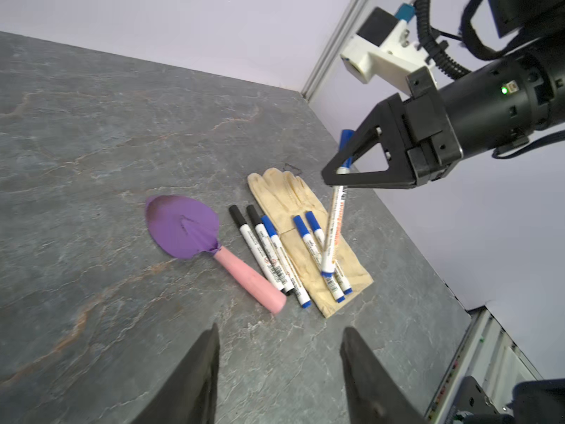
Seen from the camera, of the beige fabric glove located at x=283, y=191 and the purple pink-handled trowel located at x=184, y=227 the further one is the beige fabric glove.
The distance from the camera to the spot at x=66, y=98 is 32.6 cm.
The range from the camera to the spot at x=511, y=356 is 49.5 cm.
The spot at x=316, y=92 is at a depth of 77.6 cm.
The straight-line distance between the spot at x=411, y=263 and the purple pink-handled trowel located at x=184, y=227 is 45.8 cm.
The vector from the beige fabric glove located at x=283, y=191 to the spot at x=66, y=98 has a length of 34.3 cm.
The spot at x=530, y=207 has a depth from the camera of 47.2 cm.
